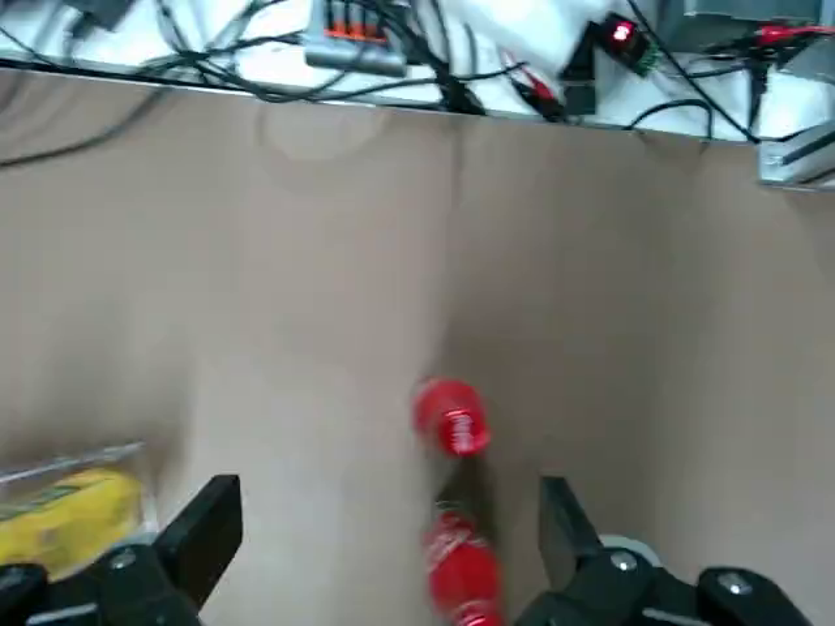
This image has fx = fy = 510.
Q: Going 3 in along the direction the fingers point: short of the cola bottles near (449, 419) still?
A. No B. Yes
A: B.
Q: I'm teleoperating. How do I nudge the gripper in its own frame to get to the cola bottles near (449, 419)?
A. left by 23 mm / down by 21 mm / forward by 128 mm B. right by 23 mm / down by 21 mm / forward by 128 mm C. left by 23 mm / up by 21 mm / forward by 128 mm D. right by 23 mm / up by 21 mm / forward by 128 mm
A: B.
